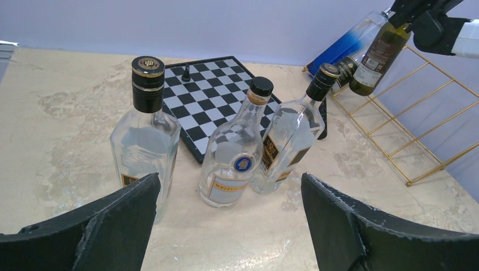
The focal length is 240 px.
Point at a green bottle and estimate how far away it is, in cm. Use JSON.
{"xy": [391, 39], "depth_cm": 52.9}
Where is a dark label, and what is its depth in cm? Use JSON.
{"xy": [270, 152], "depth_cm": 42.2}
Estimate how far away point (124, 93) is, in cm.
57.1
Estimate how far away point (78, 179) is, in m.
0.41
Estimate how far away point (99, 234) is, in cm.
7.6
